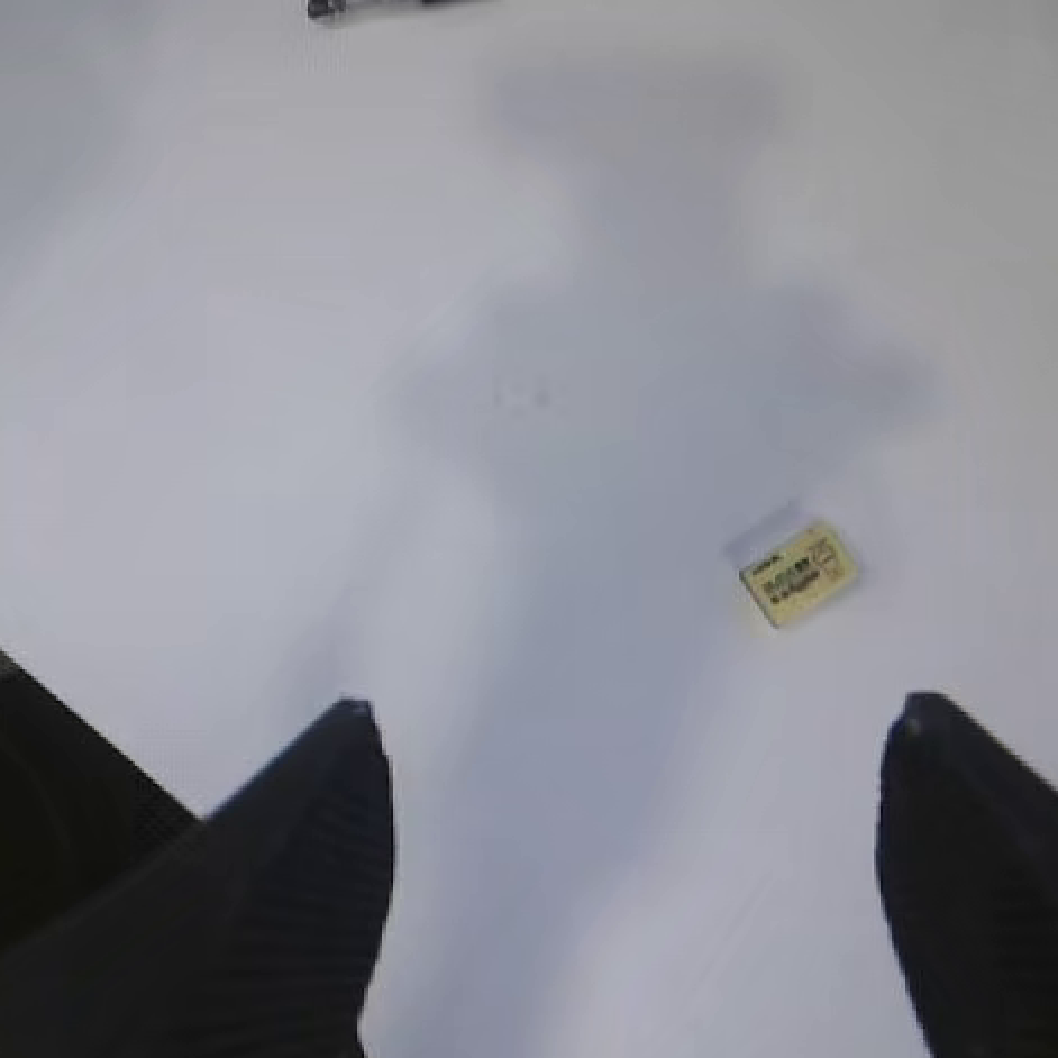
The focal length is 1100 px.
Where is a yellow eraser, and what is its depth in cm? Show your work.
Pixel: (809, 567)
Endpoints: (757, 603), (843, 547)
Span in the image = √((843 − 757)² + (603 − 547)²) = 103 px
True span ≈ 3.3 cm
Distance from the camera = focal length × true span ÷ span in the image = 1100 × 3.3 ÷ 103 = 35.2 cm
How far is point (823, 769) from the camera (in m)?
0.352
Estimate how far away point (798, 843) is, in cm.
34.8
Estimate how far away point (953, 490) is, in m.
0.369
